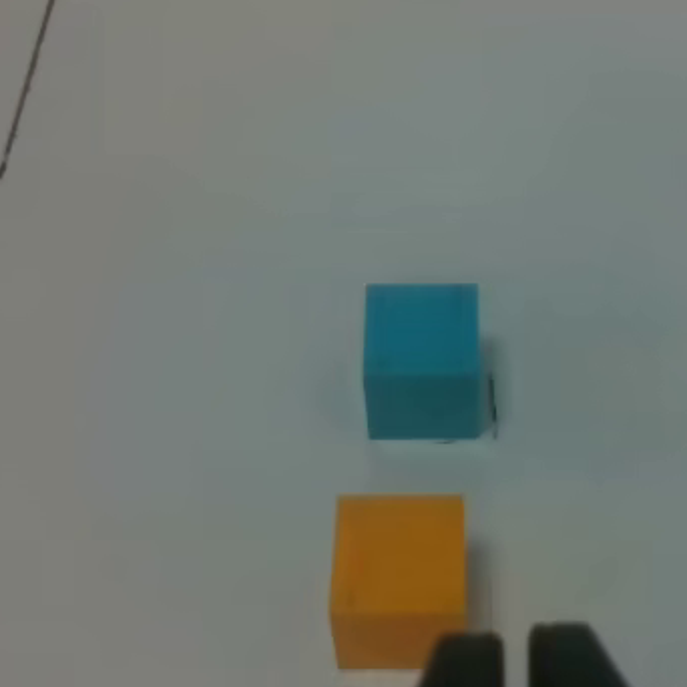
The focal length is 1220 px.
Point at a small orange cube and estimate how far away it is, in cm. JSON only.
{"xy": [400, 545], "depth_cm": 37.2}
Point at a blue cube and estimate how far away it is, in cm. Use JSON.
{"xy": [422, 358], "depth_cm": 41.7}
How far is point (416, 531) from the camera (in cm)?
37.5
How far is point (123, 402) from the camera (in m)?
0.451
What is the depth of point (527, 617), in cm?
40.0
